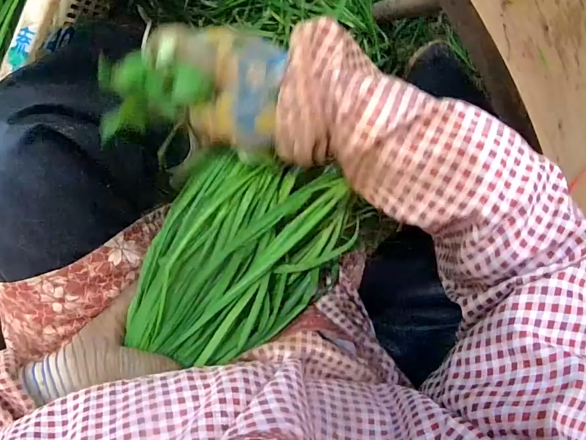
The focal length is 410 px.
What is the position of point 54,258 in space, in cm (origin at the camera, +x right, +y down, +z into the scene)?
(-16.5, 3.2, 25.3)

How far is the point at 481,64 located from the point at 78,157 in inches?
15.88

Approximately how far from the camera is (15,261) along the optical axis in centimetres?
23.8

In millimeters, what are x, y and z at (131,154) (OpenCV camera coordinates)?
(-127, -51, 302)

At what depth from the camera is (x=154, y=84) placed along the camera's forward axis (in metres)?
0.226

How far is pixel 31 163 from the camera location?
0.727 feet

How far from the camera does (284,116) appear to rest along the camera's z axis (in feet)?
0.743

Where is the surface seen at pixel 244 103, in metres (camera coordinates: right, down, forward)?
(-0.027, -0.067, 0.228)

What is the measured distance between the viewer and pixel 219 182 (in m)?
0.294

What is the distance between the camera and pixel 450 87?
27.50 inches

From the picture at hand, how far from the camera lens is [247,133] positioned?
0.239 meters

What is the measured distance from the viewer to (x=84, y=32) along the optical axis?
0.432 m

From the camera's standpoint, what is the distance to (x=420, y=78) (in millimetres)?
719

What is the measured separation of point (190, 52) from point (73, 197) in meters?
0.130

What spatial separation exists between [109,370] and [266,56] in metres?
0.238
